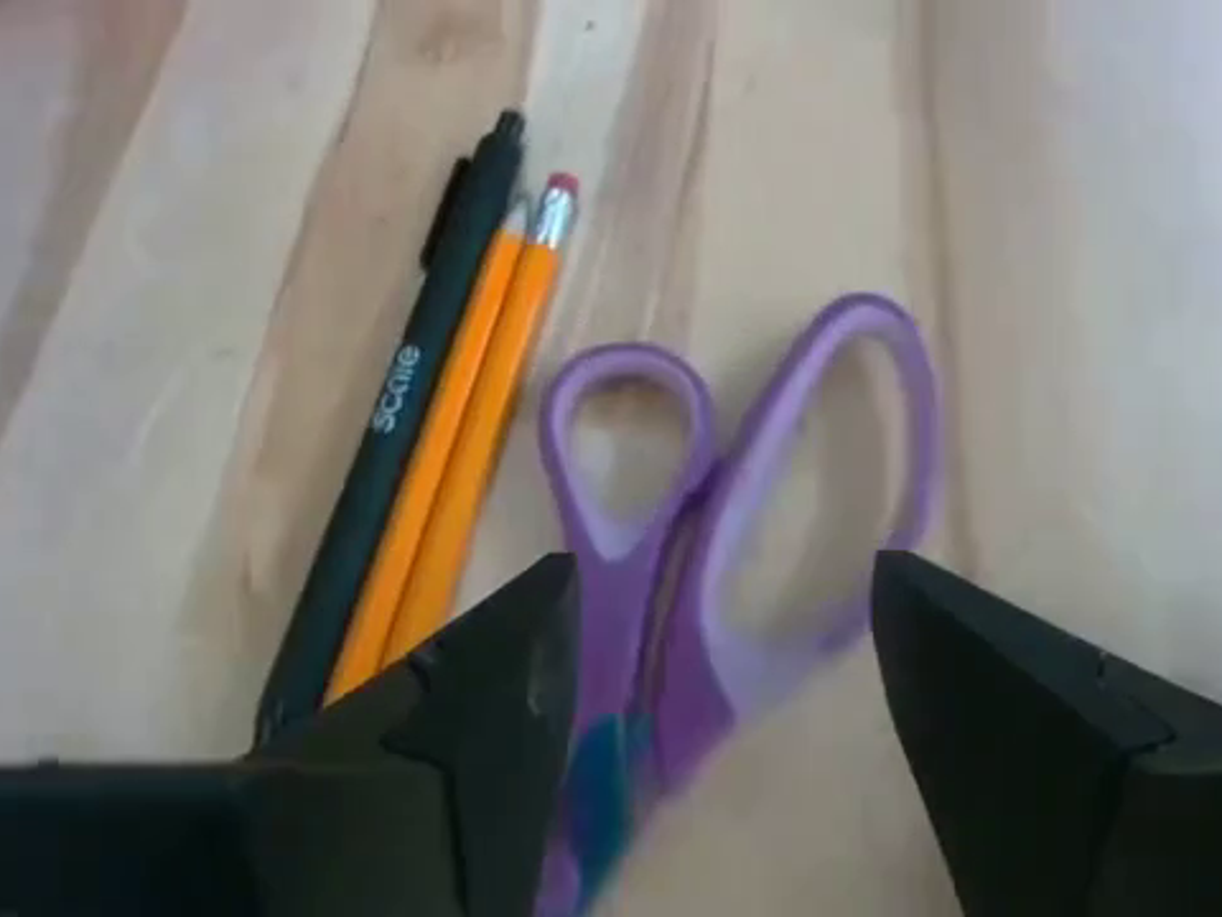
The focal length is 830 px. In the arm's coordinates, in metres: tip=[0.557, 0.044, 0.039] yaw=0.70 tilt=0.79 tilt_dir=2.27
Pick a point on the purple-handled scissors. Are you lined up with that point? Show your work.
Purple-handled scissors: at (650, 727)
Spot straight below the gripper: (731, 648)
Offset right in the picture ≈ -0.014 m
Offset up in the picture ≈ -0.012 m
Picture right, in the arm's axes = (cos(yaw), sin(yaw)) = (cos(0.70), sin(0.70)) = (0.765, 0.644)
Picture up, in the arm's axes = (-sin(yaw), cos(yaw)) = (-0.644, 0.765)
Move = offset right × picture right + offset up × picture up = -0.014 × (0.765, 0.644) + (-0.012) × (-0.644, 0.765) = (-0.003, -0.018) m
Goal = tip + move = (0.557, 0.044) + (-0.003, -0.018) = (0.554, 0.026) m
Distance to move = √((-0.003)² + (-0.018)²) = 0.018 m
Lined up (within 0.02 m)? 0.018 < 0.02, so yes
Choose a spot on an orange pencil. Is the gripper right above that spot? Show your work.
Orange pencil: at (428, 594)
Spot straight below the gripper: (731, 648)
Offset right in the picture ≈ -0.052 m
Offset up in the picture ≈ 0.010 m
Picture right, in the arm's axes = (cos(yaw), sin(yaw)) = (cos(0.70), sin(0.70)) = (0.765, 0.644)
Picture up, in the arm's axes = (-sin(yaw), cos(yaw)) = (-0.644, 0.765)
Move = offset right × picture right + offset up × picture up = -0.052 × (0.765, 0.644) + 0.010 × (-0.644, 0.765) = (-0.046, -0.026) m
Goal = tip + move = (0.557, 0.044) + (-0.046, -0.026) = (0.511, 0.018) m
Distance to move = √((-0.046)² + (-0.026)²) = 0.053 m
Lined up (within 0.02 m)? 0.053 ≥ 0.02, so no
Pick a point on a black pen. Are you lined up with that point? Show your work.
Black pen: at (484, 177)
Spot straight below the gripper: (731, 648)
Offset right in the picture ≈ -0.049 m
Offset up in the picture ≈ 0.096 m
Picture right, in the arm's axes = (cos(yaw), sin(yaw)) = (cos(0.70), sin(0.70)) = (0.765, 0.644)
Picture up, in the arm's axes = (-sin(yaw), cos(yaw)) = (-0.644, 0.765)
Move = offset right × picture right + offset up × picture up = -0.049 × (0.765, 0.644) + 0.096 × (-0.644, 0.765) = (-0.099, 0.042) m
Goal = tip + move = (0.557, 0.044) + (-0.099, 0.042) = (0.458, 0.086) m
Distance to move = √((-0.099)² + 0.042²) = 0.108 m
Lined up (within 0.02 m)? 0.108 ≥ 0.02, so no
